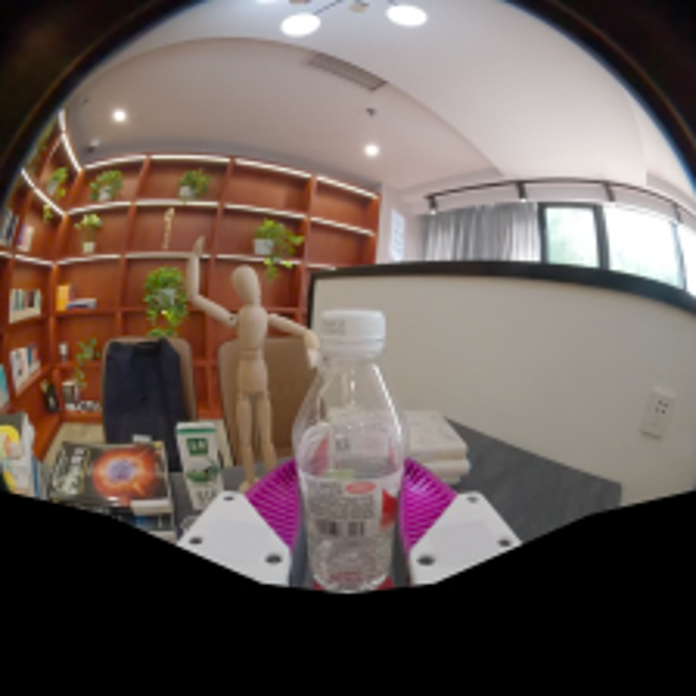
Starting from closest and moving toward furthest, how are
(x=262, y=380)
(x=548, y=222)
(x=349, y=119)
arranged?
(x=262, y=380) < (x=349, y=119) < (x=548, y=222)

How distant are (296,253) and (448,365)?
78.07 inches

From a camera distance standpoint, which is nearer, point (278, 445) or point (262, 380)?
point (262, 380)

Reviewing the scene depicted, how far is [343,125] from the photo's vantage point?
1559 millimetres

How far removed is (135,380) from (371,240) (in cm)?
251.6

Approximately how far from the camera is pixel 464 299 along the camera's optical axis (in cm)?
66.3

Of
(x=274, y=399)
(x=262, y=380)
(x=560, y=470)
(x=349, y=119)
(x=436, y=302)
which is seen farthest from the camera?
(x=349, y=119)

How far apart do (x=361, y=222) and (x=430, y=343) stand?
2.38 metres

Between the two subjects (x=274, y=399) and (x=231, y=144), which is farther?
(x=231, y=144)

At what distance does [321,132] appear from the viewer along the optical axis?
5.405 ft

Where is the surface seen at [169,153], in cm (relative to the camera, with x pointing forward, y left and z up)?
(137.6, 148.1, 159.2)

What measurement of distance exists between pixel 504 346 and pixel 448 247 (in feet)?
8.30

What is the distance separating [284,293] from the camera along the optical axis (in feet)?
7.89

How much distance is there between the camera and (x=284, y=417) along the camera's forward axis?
40.58 inches

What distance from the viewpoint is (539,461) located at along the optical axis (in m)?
0.46

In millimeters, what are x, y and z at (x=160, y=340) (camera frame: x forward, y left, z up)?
(724, 612, 22)

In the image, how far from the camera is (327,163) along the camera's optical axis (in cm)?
217.8

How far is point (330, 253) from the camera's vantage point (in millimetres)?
2592

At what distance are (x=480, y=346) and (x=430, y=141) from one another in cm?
198.6

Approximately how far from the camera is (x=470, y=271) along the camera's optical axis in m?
0.63

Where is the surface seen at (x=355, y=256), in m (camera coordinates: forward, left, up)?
(2.765, -0.070, 0.958)

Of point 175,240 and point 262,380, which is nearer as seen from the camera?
point 262,380

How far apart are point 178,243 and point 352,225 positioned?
5.515ft
